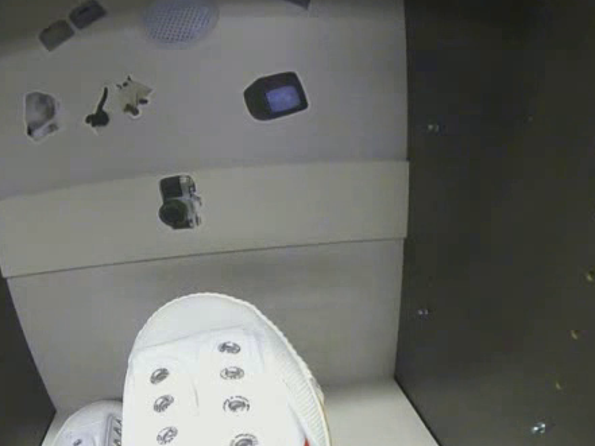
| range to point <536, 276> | 0.189m |
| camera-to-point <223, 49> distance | 0.304m |
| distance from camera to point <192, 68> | 0.303m |
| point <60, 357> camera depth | 0.324m |
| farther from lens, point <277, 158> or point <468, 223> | Point <277, 158> |
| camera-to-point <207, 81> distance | 0.306m |
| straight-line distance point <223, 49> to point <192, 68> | 0.027m |
